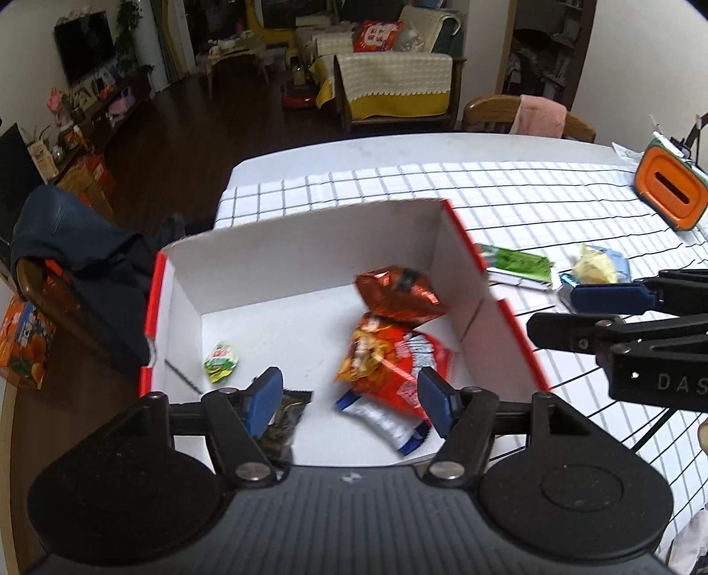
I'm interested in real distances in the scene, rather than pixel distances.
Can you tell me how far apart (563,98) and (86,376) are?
12.934 ft

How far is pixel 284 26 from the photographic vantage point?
3.328m

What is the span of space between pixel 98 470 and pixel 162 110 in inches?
150.00

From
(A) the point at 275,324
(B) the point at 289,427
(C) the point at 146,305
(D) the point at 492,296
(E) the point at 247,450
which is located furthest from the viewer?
(C) the point at 146,305

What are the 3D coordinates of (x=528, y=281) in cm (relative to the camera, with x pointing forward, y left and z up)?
(36.0, -21.5, 1.7)

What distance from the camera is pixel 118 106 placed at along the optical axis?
232.0 centimetres

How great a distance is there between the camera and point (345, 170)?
51.5cm

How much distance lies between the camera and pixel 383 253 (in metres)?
0.346

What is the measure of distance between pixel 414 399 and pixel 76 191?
0.908 meters

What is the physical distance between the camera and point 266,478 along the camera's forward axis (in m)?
0.057

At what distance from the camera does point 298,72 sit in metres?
2.341

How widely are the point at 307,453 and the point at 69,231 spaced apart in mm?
680

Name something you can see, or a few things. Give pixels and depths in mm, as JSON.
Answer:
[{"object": "shiny brown-red bag", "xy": [398, 297], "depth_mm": 284}, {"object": "dark packet", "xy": [282, 420], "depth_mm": 262}, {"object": "small green packet", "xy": [221, 361], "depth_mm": 303}, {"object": "dark jacket", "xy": [75, 239], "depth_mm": 522}]

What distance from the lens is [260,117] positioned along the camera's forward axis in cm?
223.9

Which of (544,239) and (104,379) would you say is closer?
(544,239)

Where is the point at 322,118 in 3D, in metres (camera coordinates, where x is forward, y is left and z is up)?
(2.161, 0.203, 1.279)

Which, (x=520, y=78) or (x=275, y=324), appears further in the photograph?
(x=520, y=78)

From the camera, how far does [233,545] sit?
0.128ft
